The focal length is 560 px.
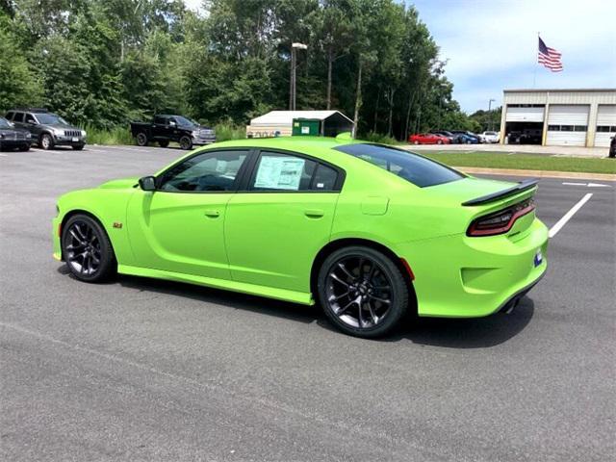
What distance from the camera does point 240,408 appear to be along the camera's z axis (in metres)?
3.16

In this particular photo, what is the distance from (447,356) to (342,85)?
59.2 meters

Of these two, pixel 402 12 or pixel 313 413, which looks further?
pixel 402 12

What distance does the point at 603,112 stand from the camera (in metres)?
57.3

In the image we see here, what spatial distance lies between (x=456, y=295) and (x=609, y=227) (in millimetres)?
6473

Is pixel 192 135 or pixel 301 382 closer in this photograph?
pixel 301 382

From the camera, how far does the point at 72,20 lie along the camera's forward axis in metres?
46.3

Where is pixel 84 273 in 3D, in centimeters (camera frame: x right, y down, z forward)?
(-225, 43, 561)

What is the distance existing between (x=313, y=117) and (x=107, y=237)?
29.1 m

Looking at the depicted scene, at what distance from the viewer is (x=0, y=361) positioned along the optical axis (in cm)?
374

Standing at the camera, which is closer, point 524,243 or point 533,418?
point 533,418

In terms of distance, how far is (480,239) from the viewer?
12.6ft

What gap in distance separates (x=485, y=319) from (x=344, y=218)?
1.58 m

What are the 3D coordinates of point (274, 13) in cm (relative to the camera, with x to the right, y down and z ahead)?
(-324, -2121, 5444)

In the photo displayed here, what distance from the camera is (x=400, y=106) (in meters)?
75.2

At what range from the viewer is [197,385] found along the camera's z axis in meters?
3.44

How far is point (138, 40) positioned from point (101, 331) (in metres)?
60.5

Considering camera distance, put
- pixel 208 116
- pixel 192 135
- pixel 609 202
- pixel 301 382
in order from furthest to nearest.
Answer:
pixel 208 116 → pixel 192 135 → pixel 609 202 → pixel 301 382

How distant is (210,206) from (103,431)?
7.44 feet

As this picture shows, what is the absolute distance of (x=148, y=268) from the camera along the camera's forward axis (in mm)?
5219

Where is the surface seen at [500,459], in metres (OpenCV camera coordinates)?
(0.93, 1.10, 2.69)

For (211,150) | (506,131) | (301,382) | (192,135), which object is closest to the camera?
(301,382)

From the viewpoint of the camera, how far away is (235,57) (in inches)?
2185
